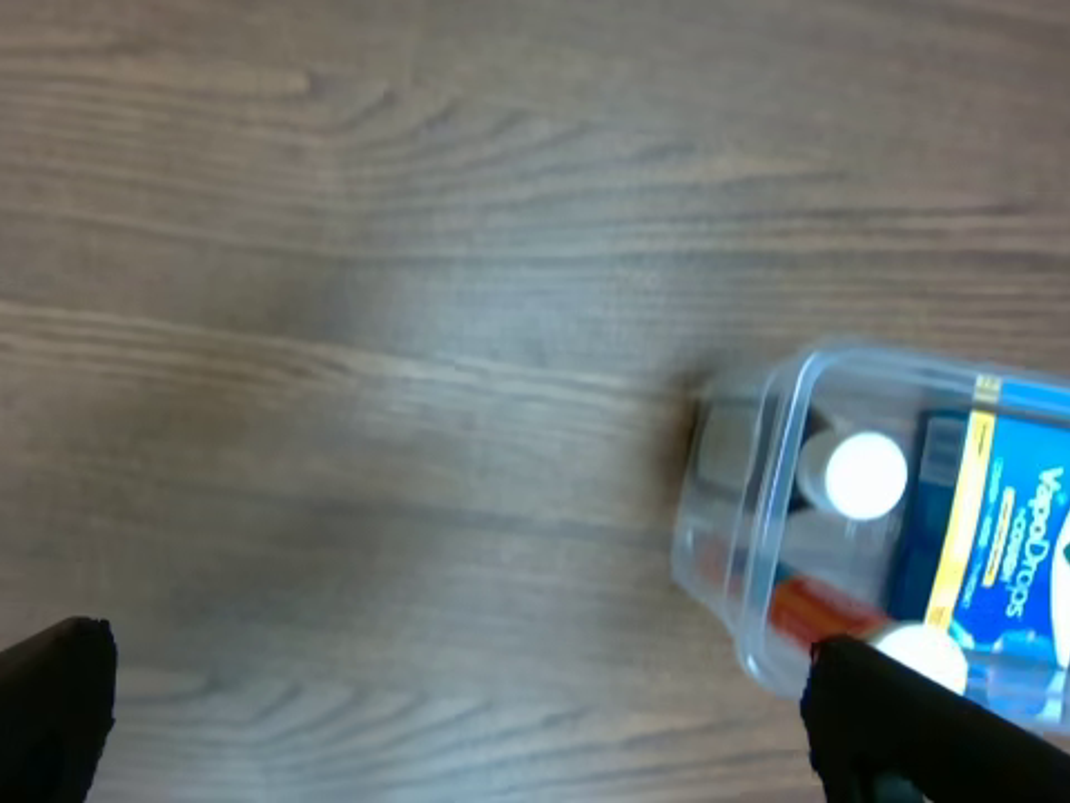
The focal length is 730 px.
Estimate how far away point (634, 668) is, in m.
0.359
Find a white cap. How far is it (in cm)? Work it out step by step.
Position in the image: (852, 471)
Opposite edges: (852, 433), (852, 518)
Apparent size = 518 − 433 = 85 px
Real size ≈ 2.9 cm
Depth = focal length × real size ÷ apparent size = 730 × 2.9 ÷ 85 = 24.9 cm
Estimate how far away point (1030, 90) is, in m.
0.370
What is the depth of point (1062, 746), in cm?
39.0
